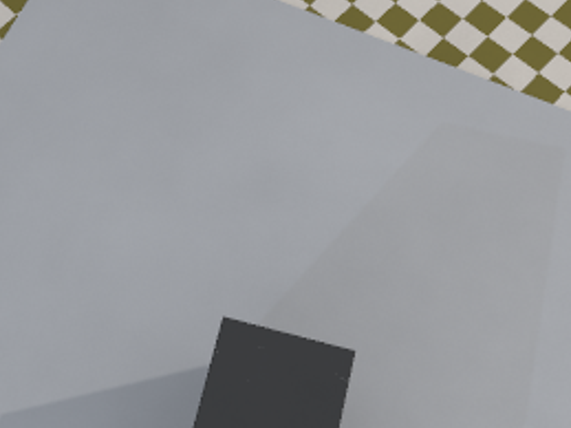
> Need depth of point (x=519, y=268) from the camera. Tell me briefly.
Estimated at 34.1 cm.
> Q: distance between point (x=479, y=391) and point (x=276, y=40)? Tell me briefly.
11.7 cm or so.
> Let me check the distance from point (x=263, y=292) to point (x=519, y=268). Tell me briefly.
Somewhere around 6.9 cm.
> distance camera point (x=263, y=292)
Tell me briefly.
The camera is 33.4 cm from point (x=263, y=292).
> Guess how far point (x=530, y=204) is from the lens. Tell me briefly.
Around 34.8 cm.
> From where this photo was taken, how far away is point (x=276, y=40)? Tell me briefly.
I'd say 36.6 cm.
